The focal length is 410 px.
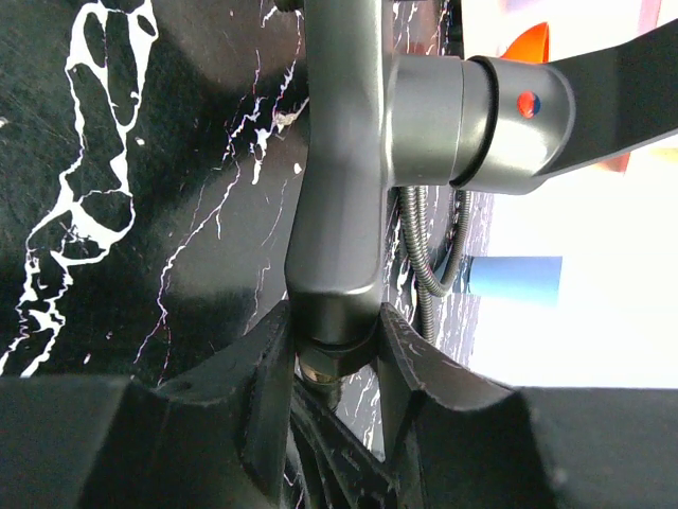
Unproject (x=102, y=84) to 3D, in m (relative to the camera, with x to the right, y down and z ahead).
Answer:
(-0.072, -0.053, 0.124)

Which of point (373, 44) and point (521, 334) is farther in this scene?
point (521, 334)

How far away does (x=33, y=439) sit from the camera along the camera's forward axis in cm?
3.1

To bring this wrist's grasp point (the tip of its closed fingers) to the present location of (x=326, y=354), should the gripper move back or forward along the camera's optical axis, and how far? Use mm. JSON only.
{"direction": "back", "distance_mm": 20}

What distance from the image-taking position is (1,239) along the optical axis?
0.106 m

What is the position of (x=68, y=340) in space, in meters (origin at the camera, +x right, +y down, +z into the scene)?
(-0.082, 0.025, 0.123)

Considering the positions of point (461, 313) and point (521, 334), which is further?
point (521, 334)

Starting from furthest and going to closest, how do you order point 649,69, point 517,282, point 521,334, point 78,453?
point 521,334 → point 517,282 → point 649,69 → point 78,453

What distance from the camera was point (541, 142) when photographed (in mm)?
156

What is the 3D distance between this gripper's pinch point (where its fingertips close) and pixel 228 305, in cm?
5.8

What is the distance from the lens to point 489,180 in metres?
0.165

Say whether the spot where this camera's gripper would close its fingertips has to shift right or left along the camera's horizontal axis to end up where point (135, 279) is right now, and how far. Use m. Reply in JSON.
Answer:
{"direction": "left", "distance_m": 0.068}

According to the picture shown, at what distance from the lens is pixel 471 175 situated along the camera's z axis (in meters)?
0.164

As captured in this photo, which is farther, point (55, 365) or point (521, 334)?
point (521, 334)

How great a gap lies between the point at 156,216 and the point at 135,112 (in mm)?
35

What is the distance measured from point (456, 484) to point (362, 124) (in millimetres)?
113

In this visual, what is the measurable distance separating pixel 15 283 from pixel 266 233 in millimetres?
106

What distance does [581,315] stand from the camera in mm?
737

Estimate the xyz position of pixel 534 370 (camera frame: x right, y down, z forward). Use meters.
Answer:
(0.353, 0.204, 0.747)

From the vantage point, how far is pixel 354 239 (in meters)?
0.121

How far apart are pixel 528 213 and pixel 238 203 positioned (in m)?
0.772

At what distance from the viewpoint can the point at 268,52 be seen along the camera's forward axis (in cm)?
18.8

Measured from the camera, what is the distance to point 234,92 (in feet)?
0.566

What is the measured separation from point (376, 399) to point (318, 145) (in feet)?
0.277

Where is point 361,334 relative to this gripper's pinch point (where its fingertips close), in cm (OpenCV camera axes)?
(0.8, 0.4, -2.3)

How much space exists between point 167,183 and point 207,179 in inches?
0.75

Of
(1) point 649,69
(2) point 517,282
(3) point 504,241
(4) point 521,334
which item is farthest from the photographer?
(3) point 504,241
